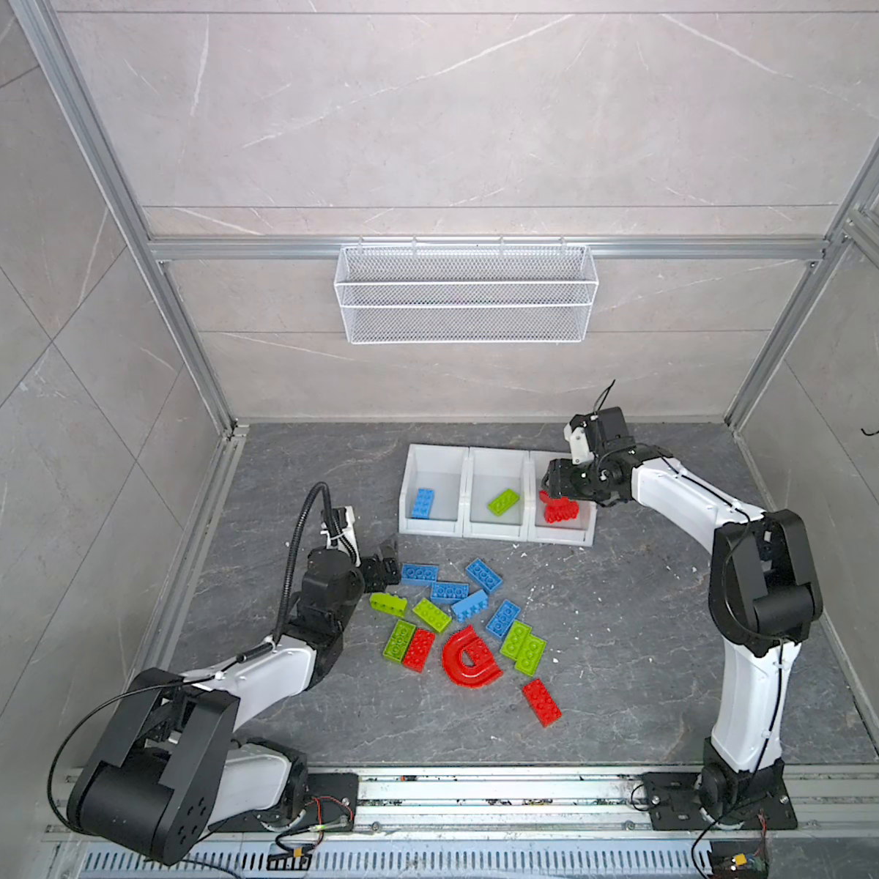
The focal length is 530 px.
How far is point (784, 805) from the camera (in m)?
0.747
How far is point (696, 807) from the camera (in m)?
0.741
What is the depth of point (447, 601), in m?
0.939
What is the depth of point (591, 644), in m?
0.903
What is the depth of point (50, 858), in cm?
72.1
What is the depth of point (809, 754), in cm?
79.8
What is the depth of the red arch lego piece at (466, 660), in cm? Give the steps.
Actual size ≈ 9.9 cm
Edges: (449, 634), (484, 686)
Size in the image = √((484 − 449)² + (686 − 634)²) = 63 px
Distance = focal length × actual size / size in the image = 530 × 9.9 / 63 = 83.3 cm
